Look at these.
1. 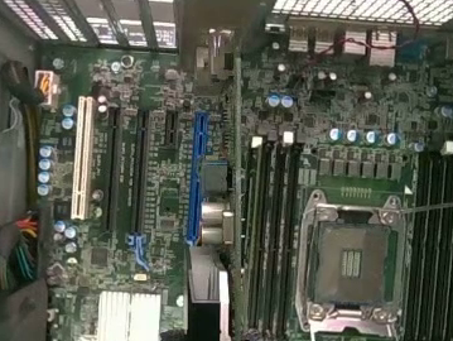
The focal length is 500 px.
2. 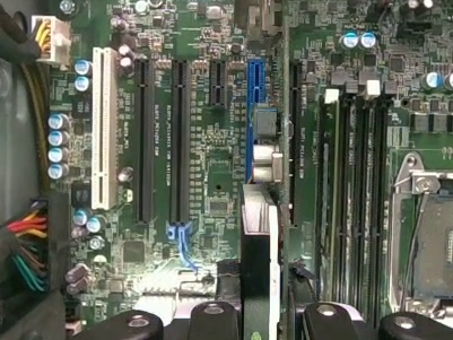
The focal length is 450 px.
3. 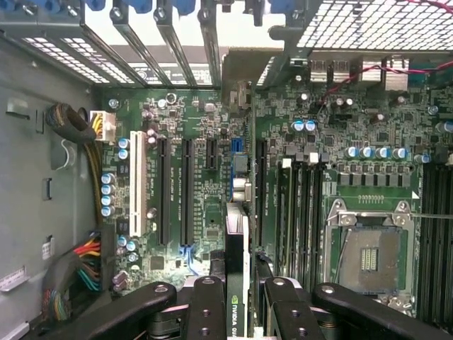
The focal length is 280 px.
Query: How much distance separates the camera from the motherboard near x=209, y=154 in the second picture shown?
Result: Estimated at 9.8 inches.
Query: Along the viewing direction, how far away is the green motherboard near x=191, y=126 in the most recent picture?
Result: Estimated at 9.3 inches.
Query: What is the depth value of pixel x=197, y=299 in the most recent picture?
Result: Looks like 3.6 inches.
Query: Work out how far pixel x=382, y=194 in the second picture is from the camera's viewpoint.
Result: Its depth is about 9.6 inches.
